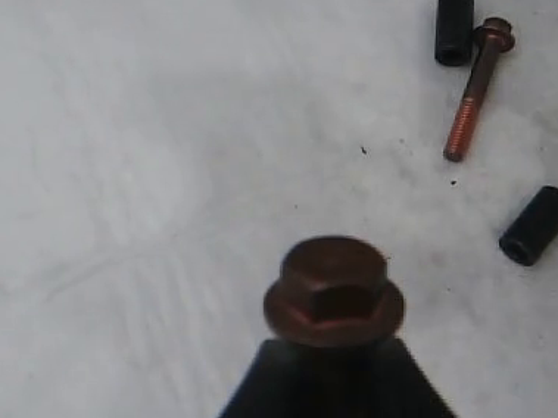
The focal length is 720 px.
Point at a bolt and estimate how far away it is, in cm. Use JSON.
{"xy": [495, 34], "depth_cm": 34.6}
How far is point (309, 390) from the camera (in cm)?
10.1
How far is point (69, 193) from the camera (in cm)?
31.3
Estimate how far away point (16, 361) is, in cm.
28.6
